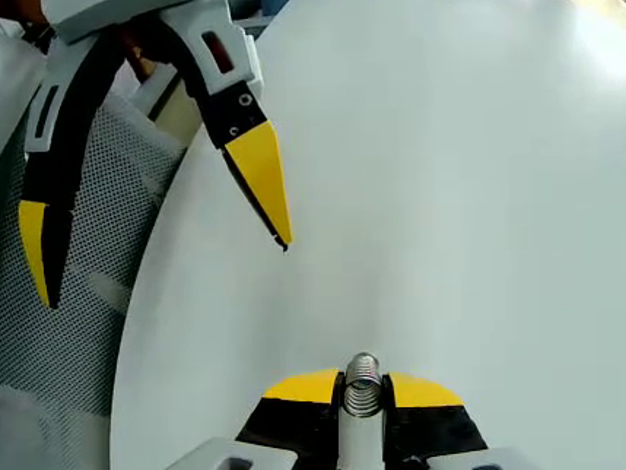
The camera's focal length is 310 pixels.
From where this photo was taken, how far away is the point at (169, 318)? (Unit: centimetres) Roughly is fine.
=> 22 cm
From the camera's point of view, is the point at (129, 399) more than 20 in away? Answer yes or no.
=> no
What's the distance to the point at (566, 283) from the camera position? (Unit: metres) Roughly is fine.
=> 0.17 m
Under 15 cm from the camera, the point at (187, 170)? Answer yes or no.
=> no
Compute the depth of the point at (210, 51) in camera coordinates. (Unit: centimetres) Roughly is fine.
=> 11 cm
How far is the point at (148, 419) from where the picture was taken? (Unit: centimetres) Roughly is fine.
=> 19 cm
